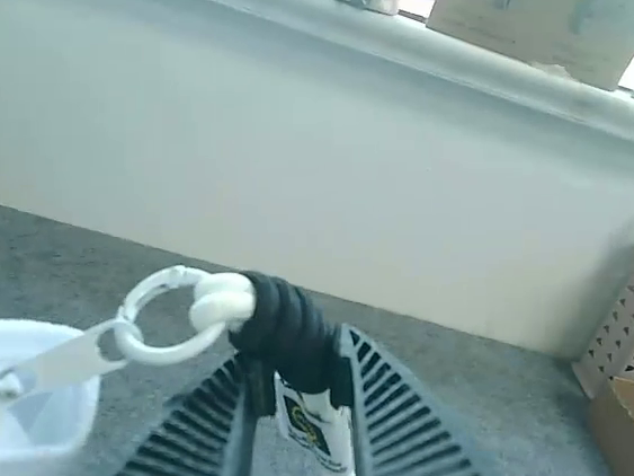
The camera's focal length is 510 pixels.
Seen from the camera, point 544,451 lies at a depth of 40.1 centimeters.
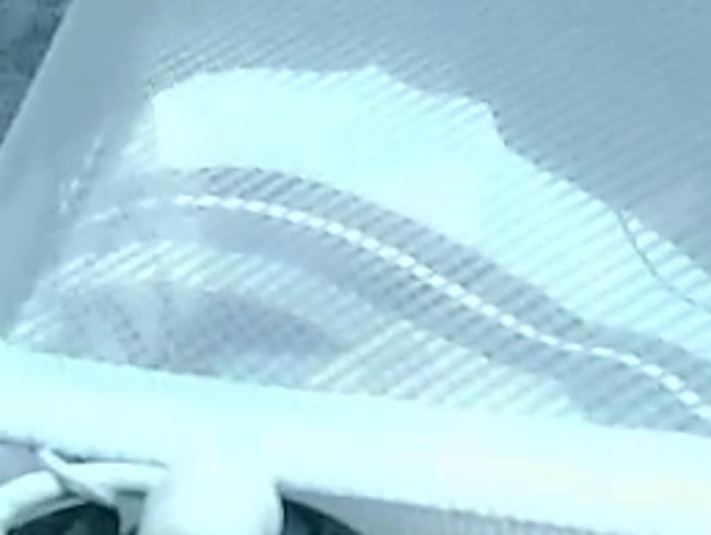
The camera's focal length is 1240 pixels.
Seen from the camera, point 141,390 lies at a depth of 12.5 centimeters.
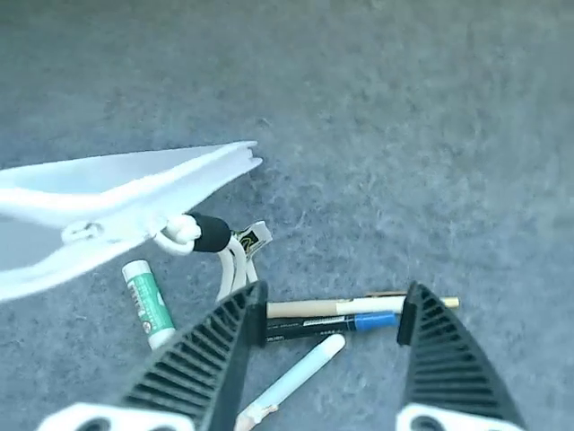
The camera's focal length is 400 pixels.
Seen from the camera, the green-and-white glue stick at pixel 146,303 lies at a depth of 29.9 centimeters.
